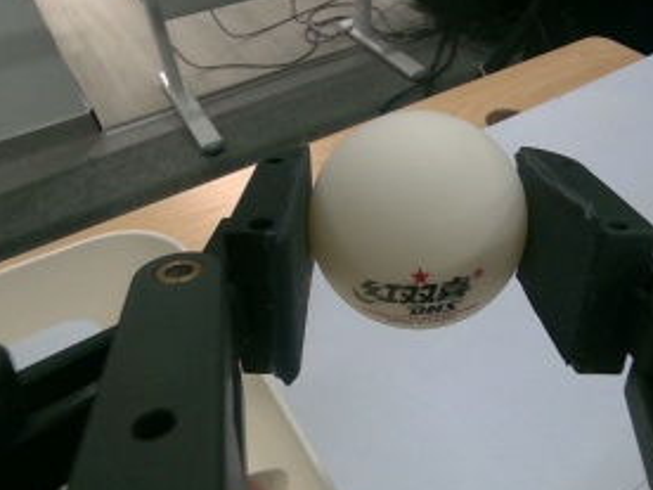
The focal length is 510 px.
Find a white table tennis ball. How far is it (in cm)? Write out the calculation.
Pixel: (417, 218)
Endpoints: (418, 112), (418, 327)
Apparent span = 327 - 112 = 215 px
Real span ~ 4.4 cm
Distance from the camera = focal length * real span / apparent span = 510 * 4.4 / 215 = 10.4 cm
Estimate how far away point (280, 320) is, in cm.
8.5
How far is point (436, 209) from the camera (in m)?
0.10
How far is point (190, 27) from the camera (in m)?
2.13
